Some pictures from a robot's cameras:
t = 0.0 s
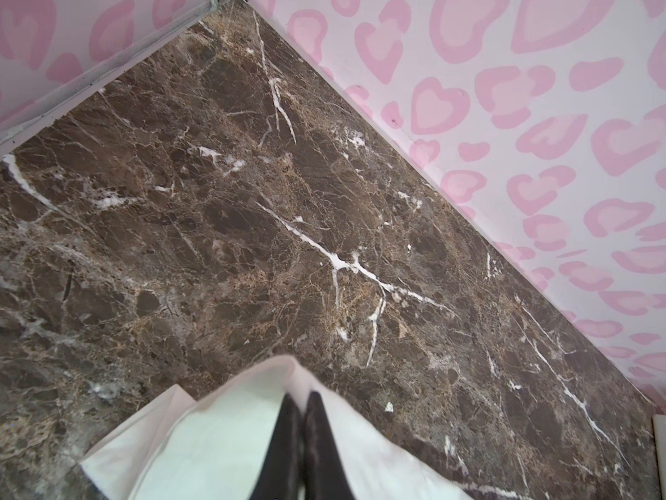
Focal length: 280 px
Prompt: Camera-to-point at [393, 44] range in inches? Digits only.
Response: 13.7

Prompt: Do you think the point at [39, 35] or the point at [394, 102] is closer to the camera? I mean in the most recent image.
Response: point at [39, 35]

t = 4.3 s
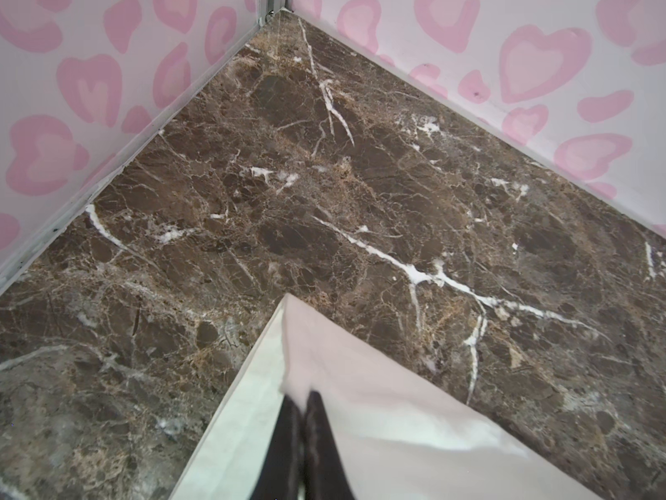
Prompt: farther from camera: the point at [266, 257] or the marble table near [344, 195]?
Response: marble table near [344, 195]

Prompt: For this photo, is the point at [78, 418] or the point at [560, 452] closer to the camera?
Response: point at [78, 418]

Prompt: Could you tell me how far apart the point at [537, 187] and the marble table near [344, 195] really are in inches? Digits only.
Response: 8.7

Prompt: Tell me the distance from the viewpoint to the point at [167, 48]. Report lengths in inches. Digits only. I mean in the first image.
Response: 10.1

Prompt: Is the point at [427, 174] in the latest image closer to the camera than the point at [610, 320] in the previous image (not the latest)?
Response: Yes.

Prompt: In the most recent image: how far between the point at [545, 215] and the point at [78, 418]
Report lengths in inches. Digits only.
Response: 17.0

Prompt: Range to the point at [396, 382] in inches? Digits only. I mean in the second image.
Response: 8.5

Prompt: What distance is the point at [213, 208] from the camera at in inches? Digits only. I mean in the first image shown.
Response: 9.4

